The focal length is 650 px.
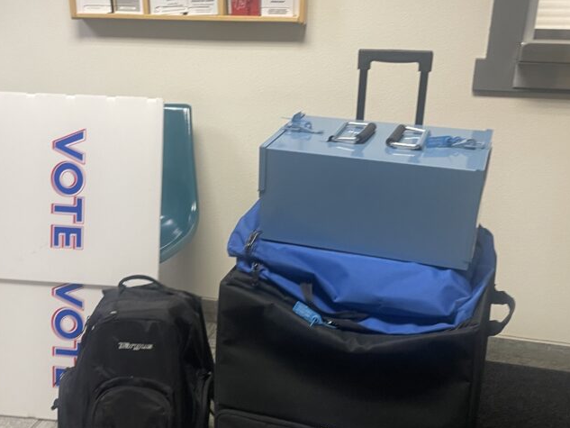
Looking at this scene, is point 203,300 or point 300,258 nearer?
point 300,258

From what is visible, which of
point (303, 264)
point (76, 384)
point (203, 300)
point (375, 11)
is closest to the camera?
point (303, 264)

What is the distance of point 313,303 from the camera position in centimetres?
125

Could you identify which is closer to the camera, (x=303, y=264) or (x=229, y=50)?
(x=303, y=264)

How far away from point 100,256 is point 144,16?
83cm

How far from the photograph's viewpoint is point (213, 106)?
224 cm

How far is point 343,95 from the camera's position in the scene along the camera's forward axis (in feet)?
6.98

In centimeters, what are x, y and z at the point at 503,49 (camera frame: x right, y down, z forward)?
(64, -48, 197)

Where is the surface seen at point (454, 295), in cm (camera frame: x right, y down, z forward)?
(31, 15, 121)

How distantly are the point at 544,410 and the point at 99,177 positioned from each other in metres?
1.49

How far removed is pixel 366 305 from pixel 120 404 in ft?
2.21

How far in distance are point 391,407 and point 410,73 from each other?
3.81 feet

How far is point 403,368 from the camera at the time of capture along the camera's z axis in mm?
1213

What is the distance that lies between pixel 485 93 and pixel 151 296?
3.85 feet

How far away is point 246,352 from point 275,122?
107cm

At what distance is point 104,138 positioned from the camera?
1785mm

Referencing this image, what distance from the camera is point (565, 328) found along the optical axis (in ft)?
7.17

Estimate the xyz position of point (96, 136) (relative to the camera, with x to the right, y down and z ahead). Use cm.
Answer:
(-52, -21, 179)

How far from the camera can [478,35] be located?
199 centimetres

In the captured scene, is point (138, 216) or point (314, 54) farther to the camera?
point (314, 54)

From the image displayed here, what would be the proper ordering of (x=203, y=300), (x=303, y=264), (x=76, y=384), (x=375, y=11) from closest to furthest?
(x=303, y=264) < (x=76, y=384) < (x=375, y=11) < (x=203, y=300)

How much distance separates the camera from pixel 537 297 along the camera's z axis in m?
2.17

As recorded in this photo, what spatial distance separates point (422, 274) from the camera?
4.05 ft
